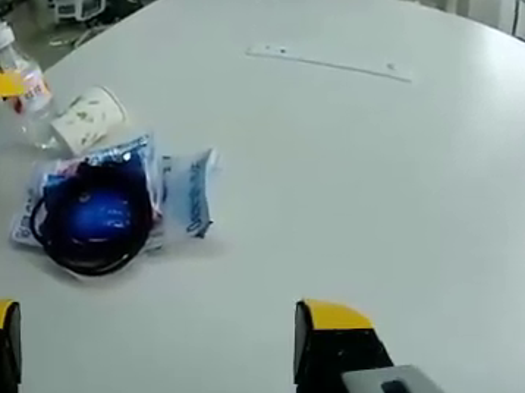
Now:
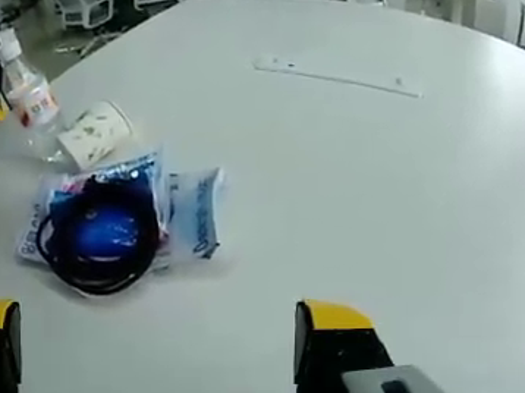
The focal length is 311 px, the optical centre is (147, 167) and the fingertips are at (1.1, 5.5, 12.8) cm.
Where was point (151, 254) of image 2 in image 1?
[145, 235]
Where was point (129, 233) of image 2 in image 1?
[123, 215]
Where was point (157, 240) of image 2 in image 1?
[150, 221]
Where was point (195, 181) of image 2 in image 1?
[188, 163]
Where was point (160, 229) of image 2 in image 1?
[153, 210]
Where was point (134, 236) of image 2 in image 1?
[127, 218]
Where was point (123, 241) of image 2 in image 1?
[117, 222]
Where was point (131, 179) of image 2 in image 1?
[123, 162]
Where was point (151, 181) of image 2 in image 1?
[144, 162]
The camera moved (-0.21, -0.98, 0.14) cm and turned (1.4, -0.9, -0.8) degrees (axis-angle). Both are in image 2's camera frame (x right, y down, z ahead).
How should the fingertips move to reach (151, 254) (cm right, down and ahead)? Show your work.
In image 1: (145, 235)
Lens distortion: too large to triangulate
Depth by eye ≈ 25.1 cm
Right of the camera ≈ 0.3 cm
Down from the camera ≈ 7.2 cm
Offset = (right, down, depth) - fingertips = (0.3, 7.2, 25.1) - (1.1, 5.5, 12.8) = (-0.8, 1.7, 12.3) cm
Would the fingertips close on that exact spot? no
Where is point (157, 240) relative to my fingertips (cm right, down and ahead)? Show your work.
In image 1: (150, 221)
Lens distortion: too large to triangulate
Depth by eye ≈ 25.8 cm
Right of the camera = (x - centre x) × depth / focal length = (157 - 147) × 25.8 / 311 = 0.8 cm
Down from the camera = (y - centre y) × depth / focal length = (240 - 167) × 25.8 / 311 = 6.1 cm
Offset = (right, down, depth) - fingertips = (0.8, 6.1, 25.8) - (1.1, 5.5, 12.8) = (-0.3, 0.6, 13.0) cm
Would the fingertips close on that exact spot? no
